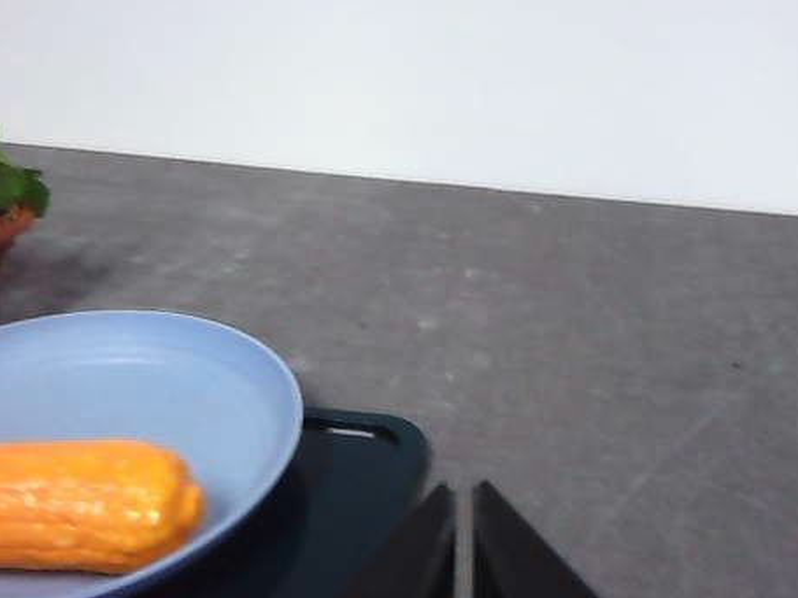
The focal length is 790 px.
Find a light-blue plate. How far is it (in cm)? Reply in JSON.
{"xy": [111, 381], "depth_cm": 39.4}
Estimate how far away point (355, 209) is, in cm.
65.6
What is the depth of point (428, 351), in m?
0.46
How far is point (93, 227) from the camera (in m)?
0.59
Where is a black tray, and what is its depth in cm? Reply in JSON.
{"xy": [330, 504], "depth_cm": 33.6}
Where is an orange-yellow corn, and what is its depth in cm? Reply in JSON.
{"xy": [41, 507], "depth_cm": 27.3}
